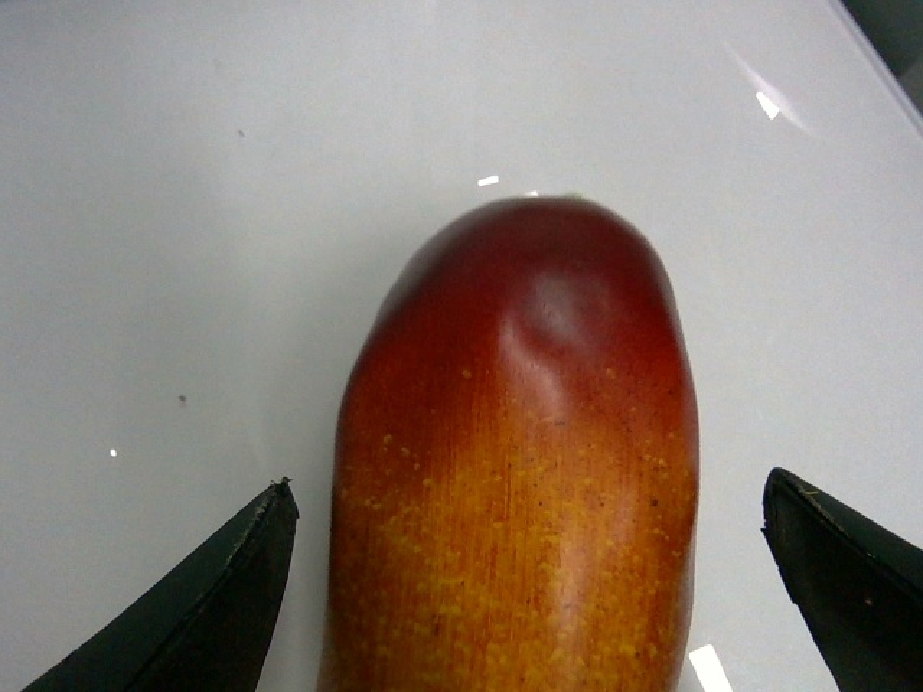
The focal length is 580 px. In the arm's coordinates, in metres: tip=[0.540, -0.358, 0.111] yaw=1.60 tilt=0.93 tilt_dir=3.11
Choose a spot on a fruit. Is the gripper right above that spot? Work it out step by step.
Fruit: pixel (517, 475)
Going straight down, the gripper lands at: (526, 489)
Offset right in the image ≈ -0.005 m
Offset up in the image ≈ -0.003 m
Image right, in the arm's axes = (cos(yaw), sin(yaw)) = (cos(1.60), sin(1.60)) = (-0.029, 1.000)
Image up, in the arm's axes = (-sin(yaw), cos(yaw)) = (-1.000, -0.029)
Move = offset right × image right + offset up × image up = -0.005 × (-0.029, 1.000) + (-0.003) × (-1.000, -0.029) = (0.003, -0.005) m
Target = tip + move = (0.540, -0.358) + (0.003, -0.005) = (0.543, -0.363) m
Distance to move = √(0.003² + (-0.005)²) = 0.006 m
Lined up (within 0.02 m)? 0.006 < 0.02, so yes
